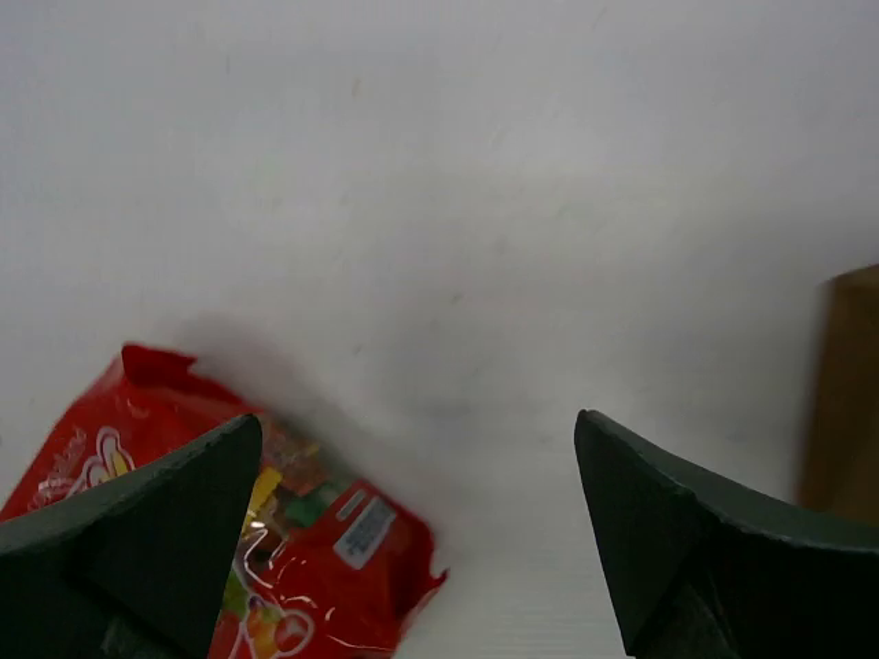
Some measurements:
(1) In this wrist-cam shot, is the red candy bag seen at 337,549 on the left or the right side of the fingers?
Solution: The answer is left.
